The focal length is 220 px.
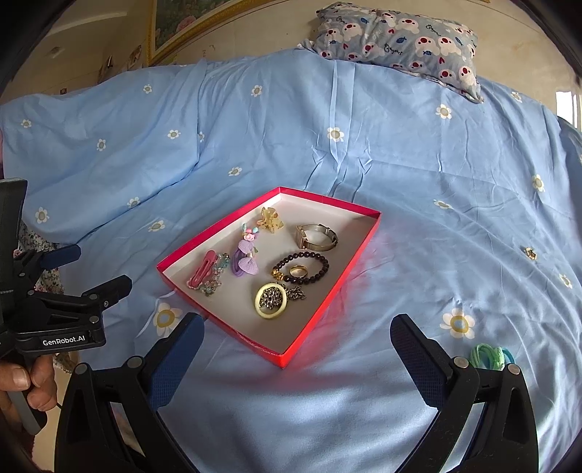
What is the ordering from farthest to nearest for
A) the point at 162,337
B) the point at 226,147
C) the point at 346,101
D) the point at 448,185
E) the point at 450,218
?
the point at 226,147 > the point at 346,101 > the point at 448,185 > the point at 450,218 > the point at 162,337

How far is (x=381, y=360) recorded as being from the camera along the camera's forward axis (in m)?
0.168

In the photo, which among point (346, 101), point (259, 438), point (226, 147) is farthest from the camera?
point (226, 147)

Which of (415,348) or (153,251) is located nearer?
(415,348)

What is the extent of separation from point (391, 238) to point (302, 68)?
580 millimetres

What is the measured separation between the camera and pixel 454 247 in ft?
0.937

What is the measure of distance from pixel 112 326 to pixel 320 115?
671 millimetres

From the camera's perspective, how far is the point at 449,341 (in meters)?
0.173

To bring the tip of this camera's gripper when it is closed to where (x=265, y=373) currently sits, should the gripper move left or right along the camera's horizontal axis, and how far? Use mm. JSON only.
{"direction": "left", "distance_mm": 27}

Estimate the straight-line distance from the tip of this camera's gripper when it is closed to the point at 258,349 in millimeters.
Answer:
74

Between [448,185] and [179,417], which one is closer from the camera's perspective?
[179,417]

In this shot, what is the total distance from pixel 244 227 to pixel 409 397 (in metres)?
0.308

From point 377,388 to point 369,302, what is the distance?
10.2cm

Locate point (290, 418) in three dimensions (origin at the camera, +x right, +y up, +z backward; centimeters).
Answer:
(-0.4, -12.4, -13.0)

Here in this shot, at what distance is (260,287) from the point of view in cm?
26.3

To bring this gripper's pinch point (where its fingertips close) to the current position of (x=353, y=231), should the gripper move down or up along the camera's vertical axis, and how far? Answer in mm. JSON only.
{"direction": "up", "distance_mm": 66}

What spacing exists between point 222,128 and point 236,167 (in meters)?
0.196

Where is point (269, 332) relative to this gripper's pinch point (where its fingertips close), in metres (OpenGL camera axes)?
(-0.027, -0.046, -0.082)

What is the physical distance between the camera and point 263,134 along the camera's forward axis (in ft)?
2.077

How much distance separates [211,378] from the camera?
0.540 feet

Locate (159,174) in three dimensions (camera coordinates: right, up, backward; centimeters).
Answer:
(-47.1, 26.0, -63.9)

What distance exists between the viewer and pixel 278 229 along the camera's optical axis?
14.37 inches

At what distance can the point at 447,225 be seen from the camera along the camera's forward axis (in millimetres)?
337

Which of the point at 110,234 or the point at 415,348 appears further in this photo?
the point at 110,234

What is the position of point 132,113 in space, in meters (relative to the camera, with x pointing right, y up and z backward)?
(-0.627, 0.525, -0.567)

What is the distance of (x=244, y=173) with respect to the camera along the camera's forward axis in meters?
0.638
